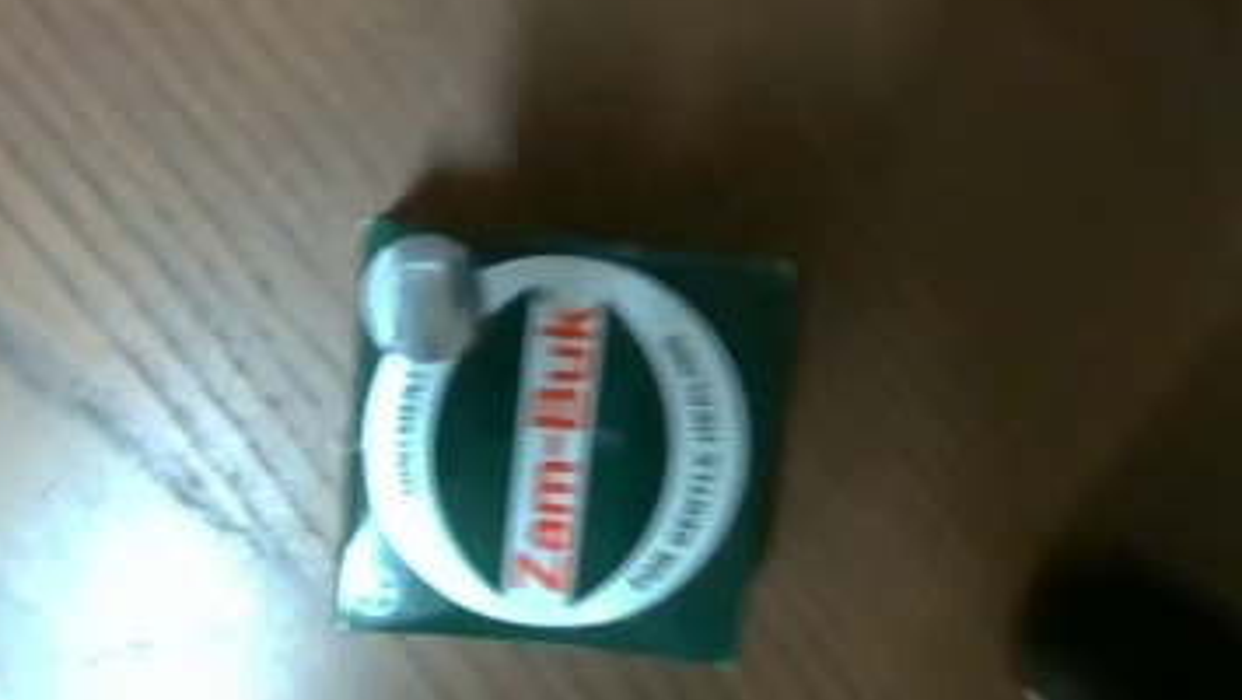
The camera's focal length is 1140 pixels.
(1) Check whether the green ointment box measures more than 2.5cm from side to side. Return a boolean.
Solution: True
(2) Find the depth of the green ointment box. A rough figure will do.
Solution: 17cm
